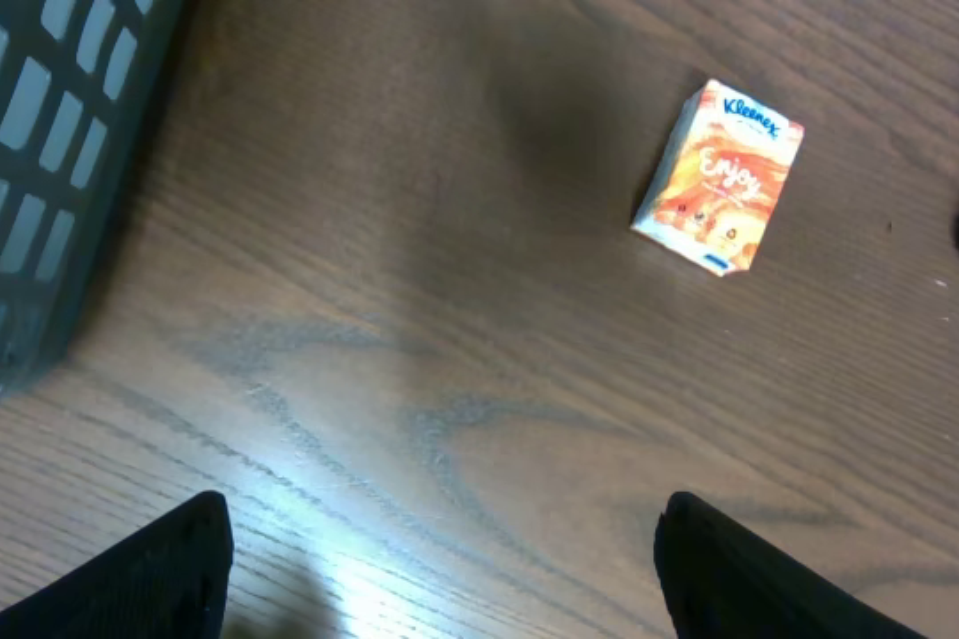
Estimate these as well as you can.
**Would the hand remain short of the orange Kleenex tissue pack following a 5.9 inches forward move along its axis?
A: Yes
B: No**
A

